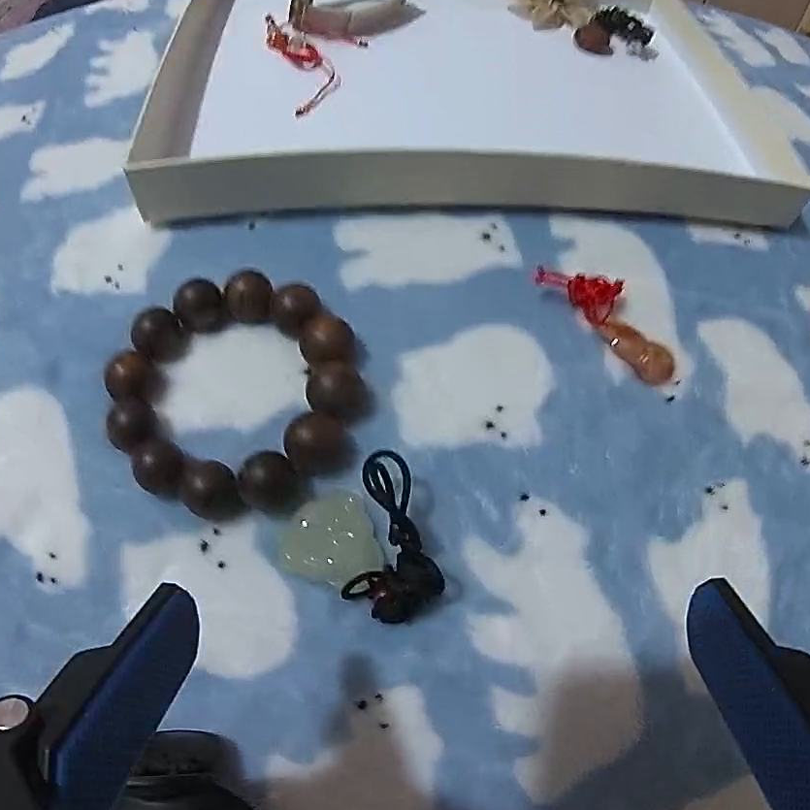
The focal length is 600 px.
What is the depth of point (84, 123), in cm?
25.9
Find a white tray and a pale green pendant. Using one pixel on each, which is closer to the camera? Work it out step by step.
White tray: at (464, 107), depth ~ 28.6 cm
Pale green pendant: at (329, 545), depth ~ 18.1 cm
Comparison: 18.1 < 28.6
Closer to the camera: pale green pendant
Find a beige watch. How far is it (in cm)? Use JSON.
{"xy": [361, 19], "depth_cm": 29.8}
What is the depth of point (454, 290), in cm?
23.5
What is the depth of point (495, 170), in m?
0.234
